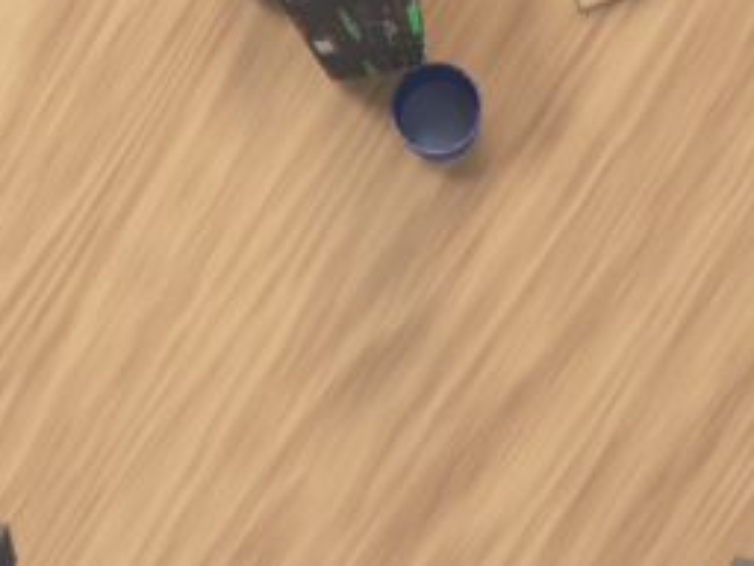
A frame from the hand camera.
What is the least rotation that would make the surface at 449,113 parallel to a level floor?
0°

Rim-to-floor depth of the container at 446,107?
29 mm

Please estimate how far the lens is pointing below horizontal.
83°

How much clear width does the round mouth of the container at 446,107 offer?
39 mm

